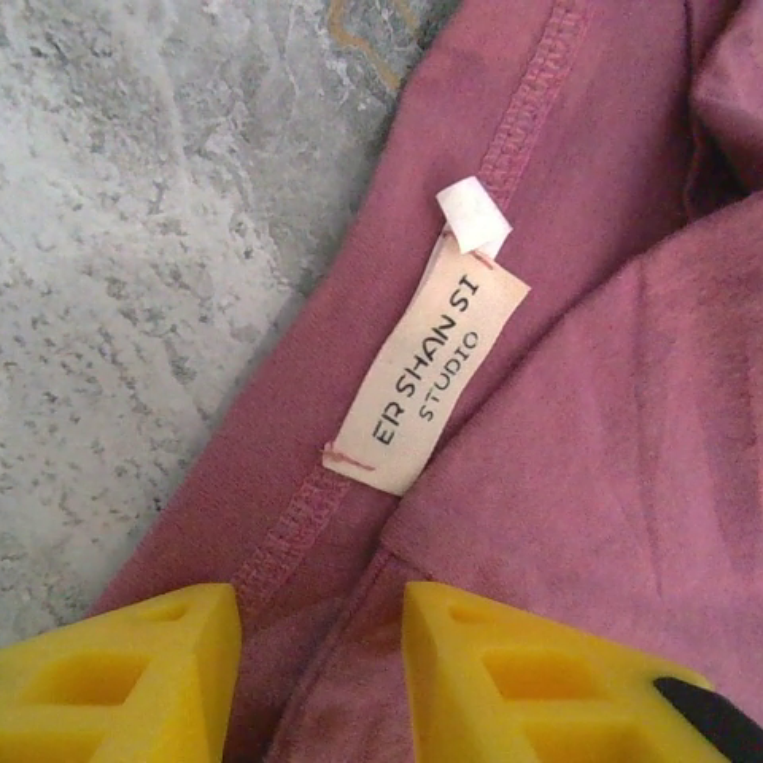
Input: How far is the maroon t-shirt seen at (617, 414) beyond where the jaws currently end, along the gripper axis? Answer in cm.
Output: approximately 3 cm
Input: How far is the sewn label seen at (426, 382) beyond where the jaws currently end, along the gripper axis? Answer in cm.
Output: approximately 2 cm
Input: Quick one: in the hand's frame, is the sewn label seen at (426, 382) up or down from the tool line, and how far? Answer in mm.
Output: up: 29 mm
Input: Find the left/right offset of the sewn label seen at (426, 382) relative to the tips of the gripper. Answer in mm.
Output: right: 17 mm
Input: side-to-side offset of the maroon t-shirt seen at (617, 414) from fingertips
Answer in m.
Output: right: 0.05 m
